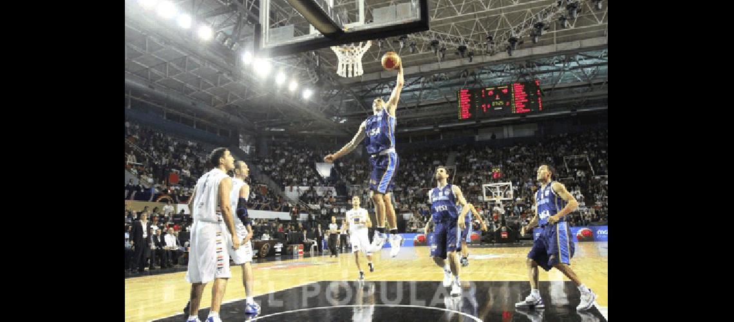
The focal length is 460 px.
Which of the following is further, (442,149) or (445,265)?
(442,149)

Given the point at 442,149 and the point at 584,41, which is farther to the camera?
the point at 442,149

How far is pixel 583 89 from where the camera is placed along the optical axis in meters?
25.1

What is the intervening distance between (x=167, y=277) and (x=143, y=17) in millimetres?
6945

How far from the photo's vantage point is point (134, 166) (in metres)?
18.0

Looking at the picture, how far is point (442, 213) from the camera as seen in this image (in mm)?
7141

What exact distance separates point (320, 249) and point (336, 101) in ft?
29.2

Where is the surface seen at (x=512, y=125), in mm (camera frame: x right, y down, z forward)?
(9568, -2302, 30234)

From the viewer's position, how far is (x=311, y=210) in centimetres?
2595

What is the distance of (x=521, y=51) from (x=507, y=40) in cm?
318

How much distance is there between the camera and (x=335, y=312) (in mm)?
5582

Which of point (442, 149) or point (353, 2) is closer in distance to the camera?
point (353, 2)

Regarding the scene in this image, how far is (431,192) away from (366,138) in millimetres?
2897

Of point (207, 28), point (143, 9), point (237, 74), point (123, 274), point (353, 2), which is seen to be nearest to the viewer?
point (123, 274)

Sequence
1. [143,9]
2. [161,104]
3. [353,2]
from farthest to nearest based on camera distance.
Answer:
[161,104]
[143,9]
[353,2]

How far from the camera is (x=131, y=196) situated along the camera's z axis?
49.9 feet

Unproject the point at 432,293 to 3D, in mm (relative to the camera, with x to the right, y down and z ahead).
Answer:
(1005, 2015, 7020)

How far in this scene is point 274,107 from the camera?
25.2 metres

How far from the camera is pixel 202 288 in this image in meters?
4.54

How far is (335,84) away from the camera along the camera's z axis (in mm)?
22344

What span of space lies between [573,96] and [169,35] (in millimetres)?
19083

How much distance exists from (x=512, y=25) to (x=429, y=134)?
15104 millimetres

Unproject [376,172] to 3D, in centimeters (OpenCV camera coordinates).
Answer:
(9, 11, 469)
